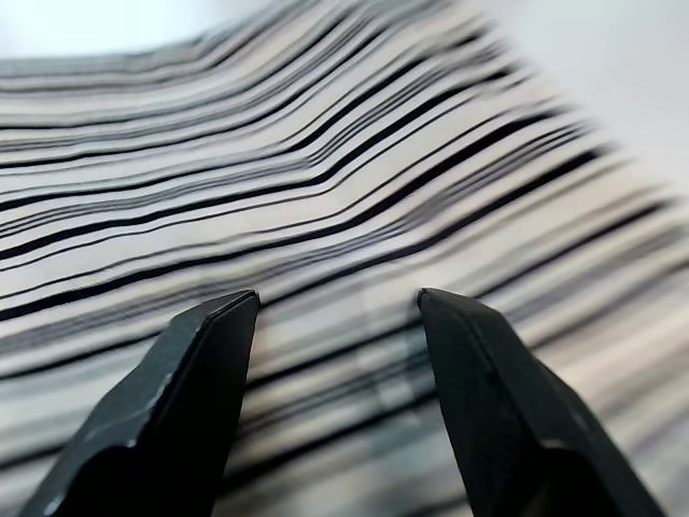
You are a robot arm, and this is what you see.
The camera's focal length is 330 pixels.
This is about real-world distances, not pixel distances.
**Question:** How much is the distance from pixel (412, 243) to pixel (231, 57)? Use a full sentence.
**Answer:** A straight line from pixel (412, 243) to pixel (231, 57) would be 5.3in long.

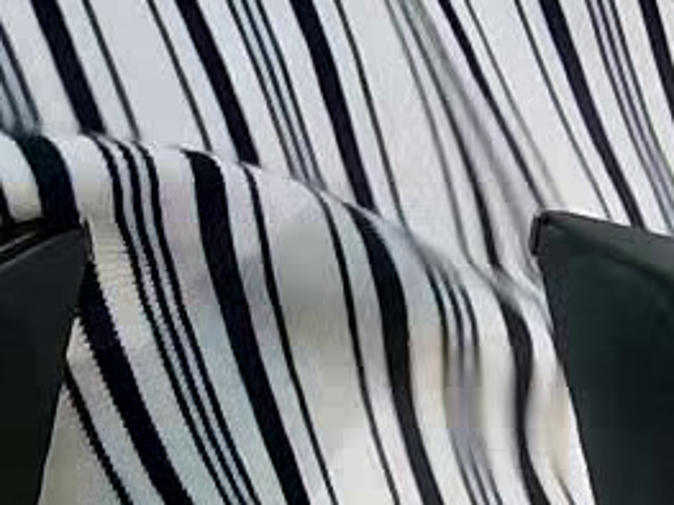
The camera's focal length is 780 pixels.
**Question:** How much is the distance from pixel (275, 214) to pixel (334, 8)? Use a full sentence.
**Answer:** A straight line from pixel (275, 214) to pixel (334, 8) would be 1.6in long.

